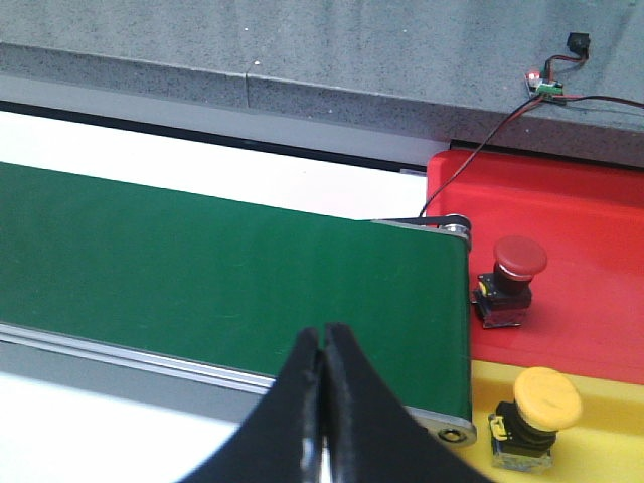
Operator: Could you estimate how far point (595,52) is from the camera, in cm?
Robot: 58.7 cm
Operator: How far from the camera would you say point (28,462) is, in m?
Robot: 0.324 m
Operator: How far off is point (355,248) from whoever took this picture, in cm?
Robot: 37.5 cm
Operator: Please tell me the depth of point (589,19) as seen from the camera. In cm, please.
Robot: 66.5 cm
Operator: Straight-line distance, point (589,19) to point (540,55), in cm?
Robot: 15.9 cm
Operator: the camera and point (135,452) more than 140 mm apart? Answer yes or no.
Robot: yes
